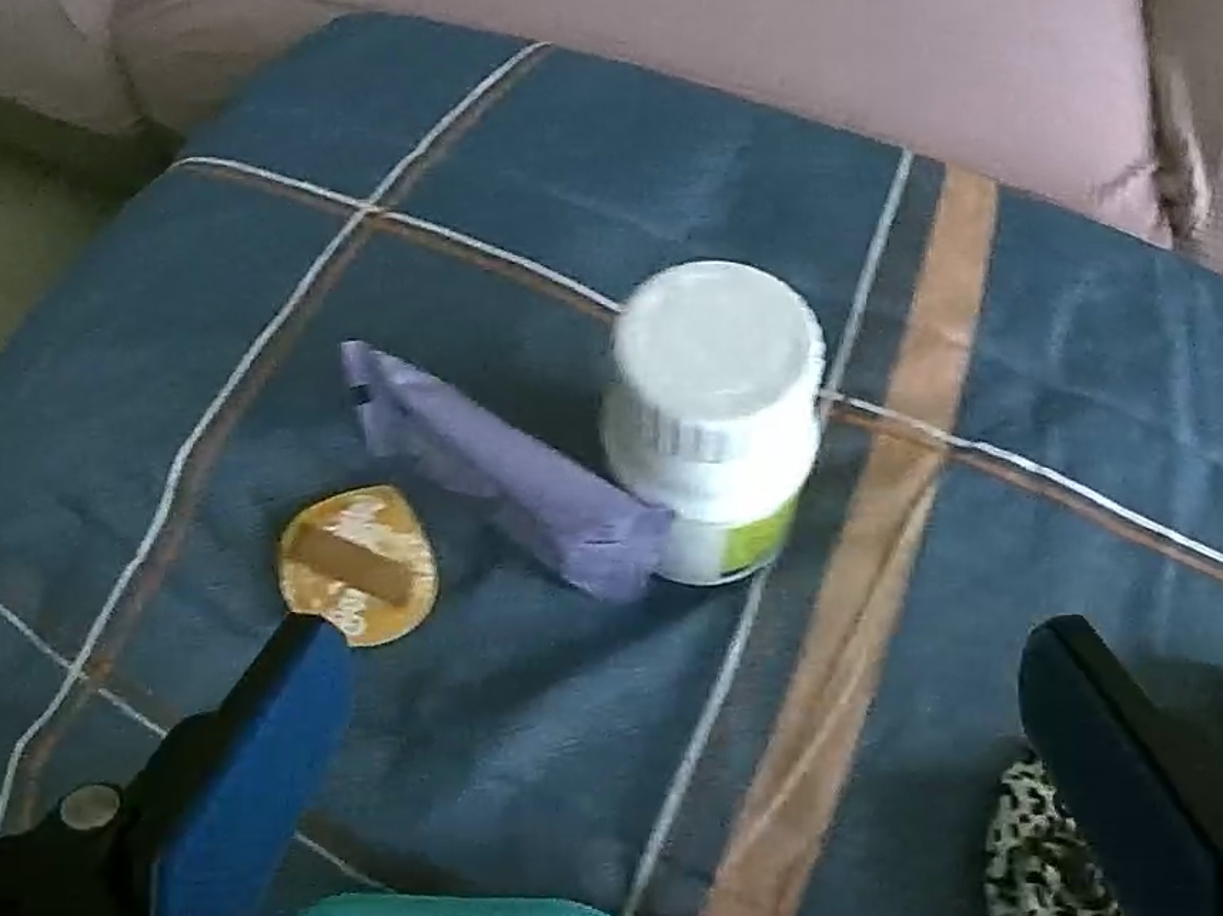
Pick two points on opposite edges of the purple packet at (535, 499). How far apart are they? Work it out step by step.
True span ≈ 10.8 cm
Opposite edges: (353, 393), (657, 571)
Apparent span = √((657 − 353)² + (571 − 393)²) = 352 px
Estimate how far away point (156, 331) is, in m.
0.306
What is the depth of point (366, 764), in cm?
23.1
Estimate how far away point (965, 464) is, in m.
0.294
